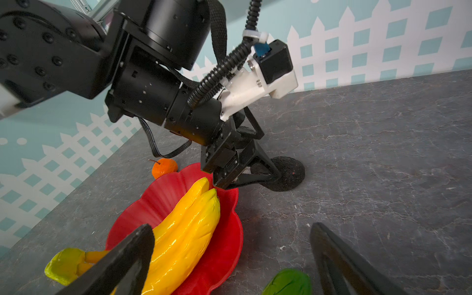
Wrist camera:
[request] Getting the red flower-shaped fruit bowl at pixel (153, 207) to the green fruit at pixel (290, 282) means moving it which way on screen, right or left?
[reply] right
[request] would the red flower-shaped fruit bowl at pixel (153, 207) travel farther from the camera or closer to it on its way to the green fruit at pixel (290, 282)?
[reply] closer
[request] In the camera frame, which vertical direction should the end effector take to move away from the green fruit at pixel (290, 282): up or down?
[reply] up
